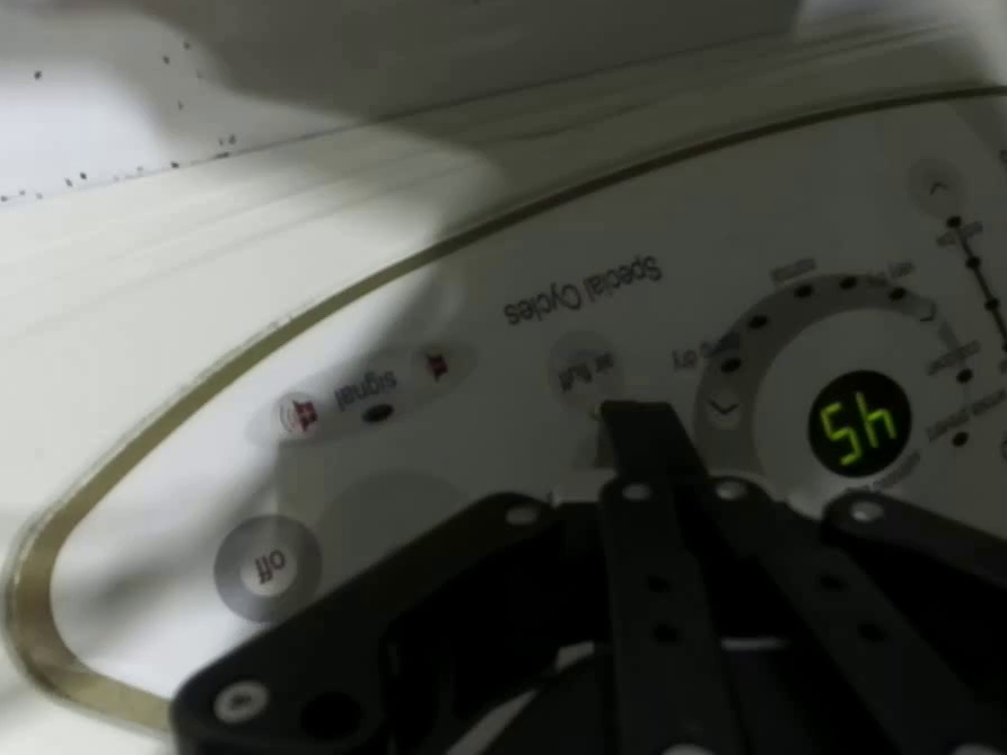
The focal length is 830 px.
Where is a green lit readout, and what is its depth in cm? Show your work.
Position in the image: (859, 422)
Endpoints: (824, 388), (895, 460)
Span in the image = √((895 - 824)² + (460 - 388)²) = 101 px
Real span ≈ 2.7 cm
Depth = focal length · real span / span in the image = 830 · 2.7 / 101 = 22.2 cm
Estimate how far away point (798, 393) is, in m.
0.202
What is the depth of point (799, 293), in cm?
20.8
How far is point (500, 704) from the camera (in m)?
0.115
